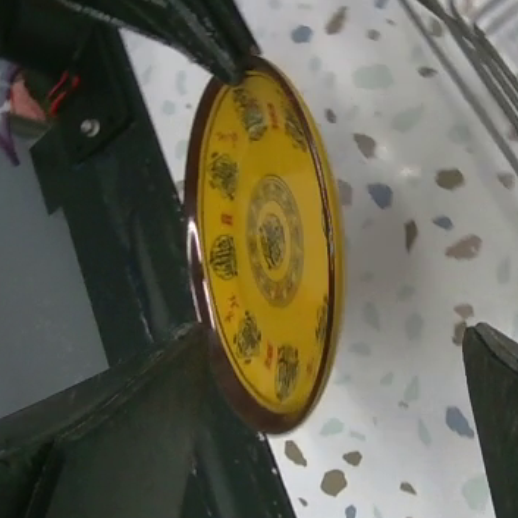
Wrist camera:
Operator: How far should the end effector advance along its axis to be level with the amber plate seen at (260, 195), in cm? Roughly is fine.
Robot: approx. 10 centimetres
Operator: Which way should the end effector shift to line up with the amber plate seen at (260, 195), left or right?
Robot: left
